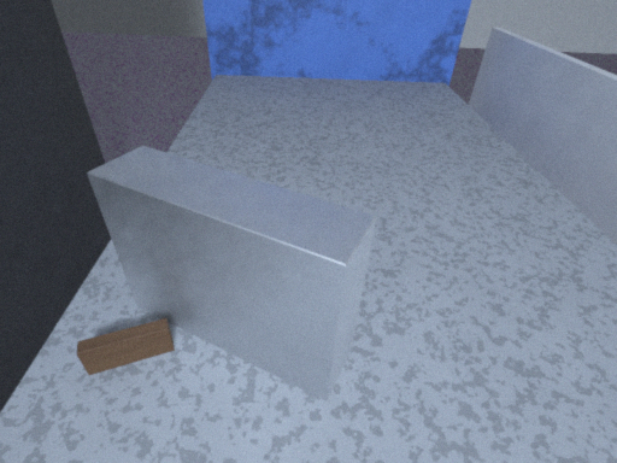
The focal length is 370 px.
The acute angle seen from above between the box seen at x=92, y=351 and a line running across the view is 22°.
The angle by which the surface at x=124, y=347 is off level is 89°.
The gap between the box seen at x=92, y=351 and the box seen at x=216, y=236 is 0.4 inches.
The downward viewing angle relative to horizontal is 38°.
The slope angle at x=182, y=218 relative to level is 90°.
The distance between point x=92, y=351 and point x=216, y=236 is 5.4 inches.
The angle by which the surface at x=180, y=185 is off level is 0°.
